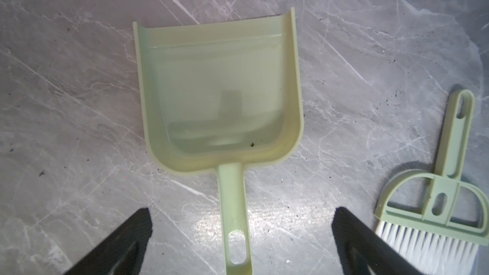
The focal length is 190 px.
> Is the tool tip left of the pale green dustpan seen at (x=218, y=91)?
no
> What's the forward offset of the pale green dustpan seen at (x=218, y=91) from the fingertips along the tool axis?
0.094 m
